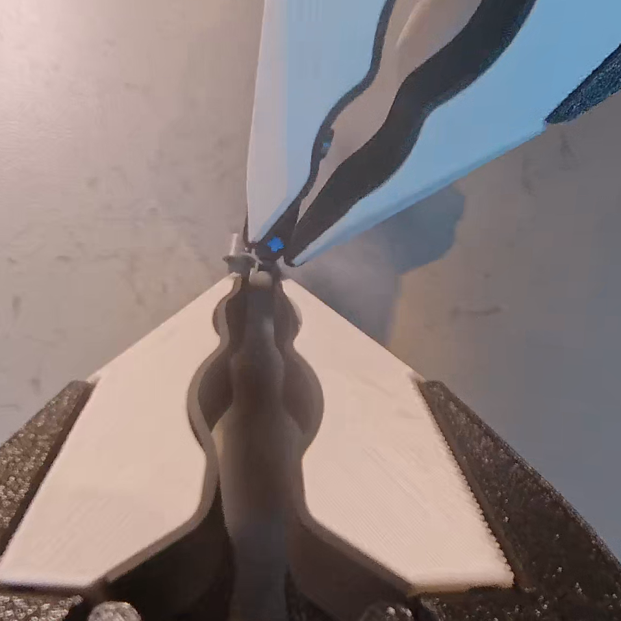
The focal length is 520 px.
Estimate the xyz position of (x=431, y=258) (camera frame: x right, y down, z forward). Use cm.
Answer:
(3.7, -1.6, 17.2)

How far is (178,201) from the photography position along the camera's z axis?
0.515ft

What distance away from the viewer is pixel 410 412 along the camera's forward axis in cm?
9.1

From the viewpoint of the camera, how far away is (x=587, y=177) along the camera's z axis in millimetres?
193

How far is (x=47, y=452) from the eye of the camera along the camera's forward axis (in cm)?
7.7

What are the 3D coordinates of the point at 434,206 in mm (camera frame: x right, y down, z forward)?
(39, -33, 176)

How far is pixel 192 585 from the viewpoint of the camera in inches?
2.73

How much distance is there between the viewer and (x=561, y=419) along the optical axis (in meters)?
0.167

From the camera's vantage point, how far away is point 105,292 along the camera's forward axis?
14.5 centimetres

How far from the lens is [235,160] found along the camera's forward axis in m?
0.165

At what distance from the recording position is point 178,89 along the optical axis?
0.545 feet
